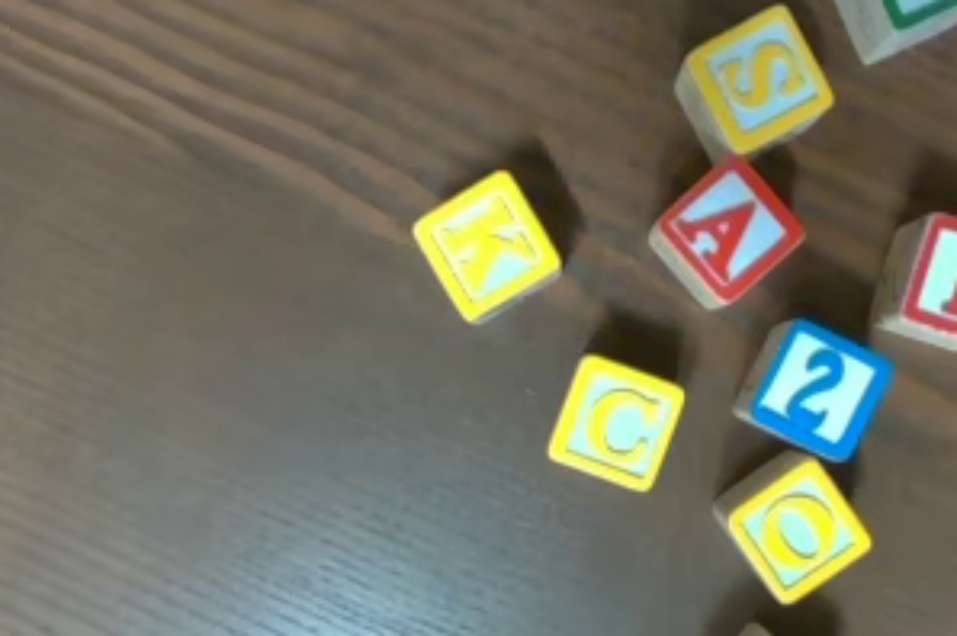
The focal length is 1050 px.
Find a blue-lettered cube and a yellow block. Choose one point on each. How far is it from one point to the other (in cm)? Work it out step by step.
Blue-lettered cube: pixel (820, 377), depth ≈ 27.6 cm
Yellow block: pixel (483, 242), depth ≈ 27.6 cm
Gap in the image plane ≈ 9.6 cm
Depth gap = 27.6 - 27.6 = 0.0 cm
Distance = √(gap in the image plane² + depth gap²) = √(9.6² + 0.0²) = 9.6 cm
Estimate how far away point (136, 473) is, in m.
0.313
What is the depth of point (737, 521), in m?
0.280
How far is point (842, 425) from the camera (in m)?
0.276
